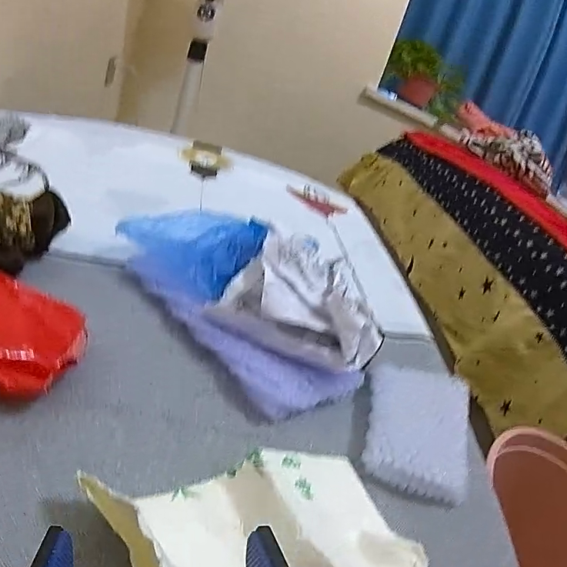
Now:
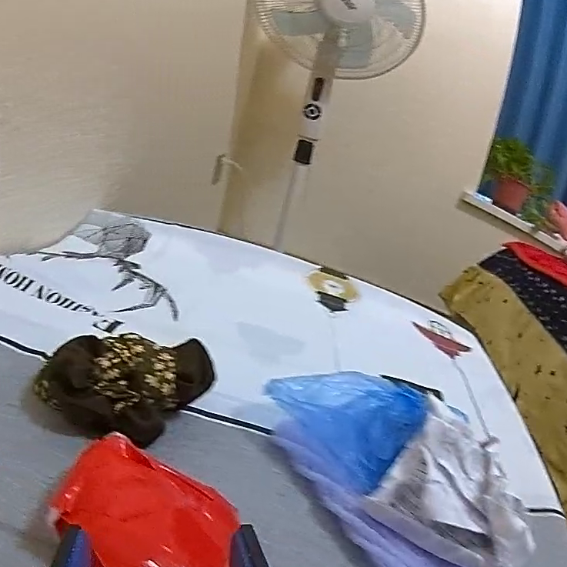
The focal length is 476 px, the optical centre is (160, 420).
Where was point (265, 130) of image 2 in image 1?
[160, 33]
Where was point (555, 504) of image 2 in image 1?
[424, 335]
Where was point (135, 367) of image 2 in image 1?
out of view
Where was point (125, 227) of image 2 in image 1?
[7, 122]
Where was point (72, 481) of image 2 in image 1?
out of view
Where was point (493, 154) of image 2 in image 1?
[398, 52]
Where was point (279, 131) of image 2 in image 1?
[174, 33]
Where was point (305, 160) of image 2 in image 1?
[199, 59]
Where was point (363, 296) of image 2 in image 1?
[235, 165]
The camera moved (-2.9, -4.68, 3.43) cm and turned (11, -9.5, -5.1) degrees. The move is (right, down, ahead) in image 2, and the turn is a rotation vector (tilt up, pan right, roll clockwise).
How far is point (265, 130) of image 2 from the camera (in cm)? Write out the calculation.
In image 1: (160, 33)
Lens distortion: too large to triangulate
Depth ≈ 124.4 cm
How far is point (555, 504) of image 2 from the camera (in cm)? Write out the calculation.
In image 1: (424, 335)
Lens distortion: too large to triangulate
Depth ≈ 25.0 cm
